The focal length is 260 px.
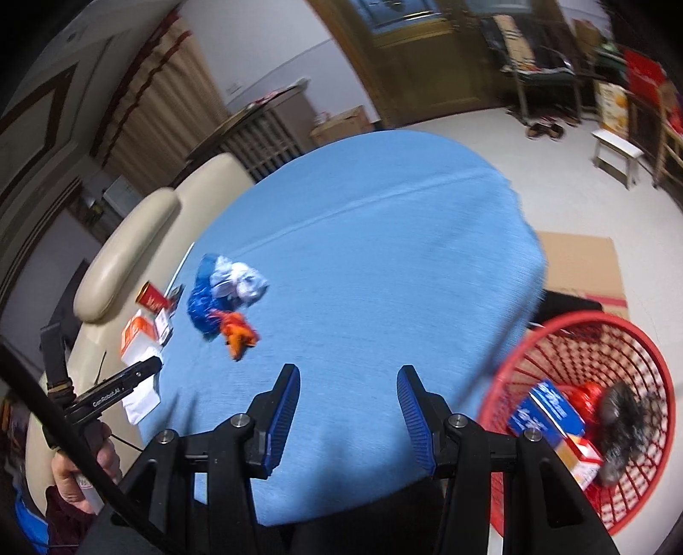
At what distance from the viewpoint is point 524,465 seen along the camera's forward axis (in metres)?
0.051

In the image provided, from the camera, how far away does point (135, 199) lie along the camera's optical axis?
3040mm

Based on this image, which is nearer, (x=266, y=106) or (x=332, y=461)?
(x=332, y=461)

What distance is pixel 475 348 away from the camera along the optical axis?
18.4 centimetres

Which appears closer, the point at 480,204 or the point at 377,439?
the point at 377,439

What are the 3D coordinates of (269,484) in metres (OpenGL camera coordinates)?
(-0.069, -0.168, -0.189)

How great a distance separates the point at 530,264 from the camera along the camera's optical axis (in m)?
0.210

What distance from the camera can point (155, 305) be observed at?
1.714 feet

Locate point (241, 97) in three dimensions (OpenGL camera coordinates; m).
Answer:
(-1.075, 2.112, -1.963)

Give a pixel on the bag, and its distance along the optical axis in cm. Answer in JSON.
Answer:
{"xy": [203, 309], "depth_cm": 33.4}

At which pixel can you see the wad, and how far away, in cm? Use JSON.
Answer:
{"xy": [243, 283], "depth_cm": 34.0}

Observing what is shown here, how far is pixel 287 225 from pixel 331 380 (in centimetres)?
32.3

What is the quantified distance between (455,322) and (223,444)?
192mm

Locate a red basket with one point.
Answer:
(631, 354)

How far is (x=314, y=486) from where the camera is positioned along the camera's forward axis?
6.89 inches

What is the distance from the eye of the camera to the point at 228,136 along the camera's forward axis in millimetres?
1756

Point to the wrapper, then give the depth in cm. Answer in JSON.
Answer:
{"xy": [239, 333], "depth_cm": 29.8}

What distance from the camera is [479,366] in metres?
0.179

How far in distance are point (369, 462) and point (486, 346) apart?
0.415 ft

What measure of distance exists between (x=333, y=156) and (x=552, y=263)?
0.534 metres

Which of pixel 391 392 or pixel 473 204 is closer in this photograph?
pixel 391 392
